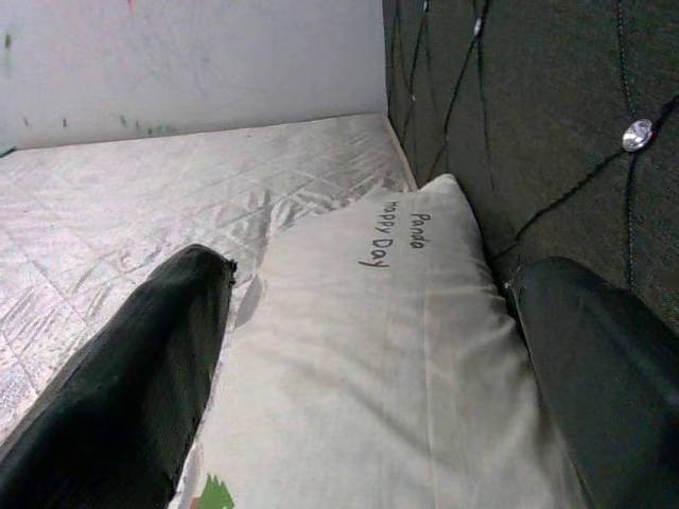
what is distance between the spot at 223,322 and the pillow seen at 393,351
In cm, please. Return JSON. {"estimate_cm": 26.4}
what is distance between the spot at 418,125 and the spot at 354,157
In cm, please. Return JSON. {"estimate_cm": 24.7}
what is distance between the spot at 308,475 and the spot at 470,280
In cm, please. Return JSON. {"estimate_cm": 23.5}
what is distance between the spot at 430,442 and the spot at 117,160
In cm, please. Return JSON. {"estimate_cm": 118.8}
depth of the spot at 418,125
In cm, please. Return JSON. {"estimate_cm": 82.7}
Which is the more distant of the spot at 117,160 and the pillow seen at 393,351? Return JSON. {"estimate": "spot at 117,160"}
